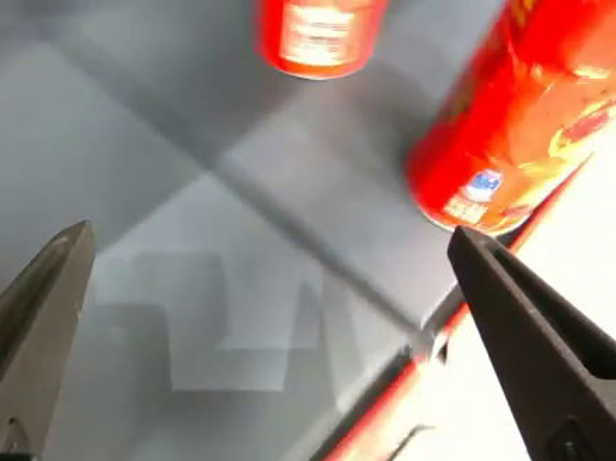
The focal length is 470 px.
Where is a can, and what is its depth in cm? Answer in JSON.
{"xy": [539, 97], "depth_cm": 16.8}
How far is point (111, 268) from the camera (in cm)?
23.2
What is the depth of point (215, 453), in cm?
19.4
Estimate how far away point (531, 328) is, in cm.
9.2
